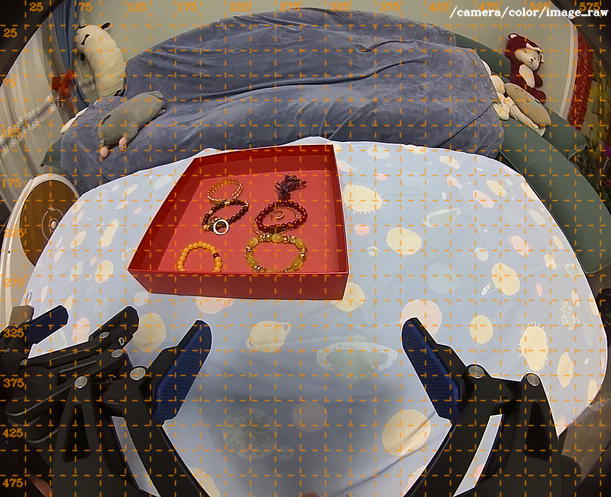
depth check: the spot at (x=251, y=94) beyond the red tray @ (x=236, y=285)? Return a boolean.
true
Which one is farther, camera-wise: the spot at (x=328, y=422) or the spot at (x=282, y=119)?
the spot at (x=282, y=119)
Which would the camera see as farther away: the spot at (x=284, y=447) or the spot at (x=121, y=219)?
the spot at (x=121, y=219)
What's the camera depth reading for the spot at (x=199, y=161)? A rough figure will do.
14 in
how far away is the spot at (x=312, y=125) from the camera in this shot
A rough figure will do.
30 in
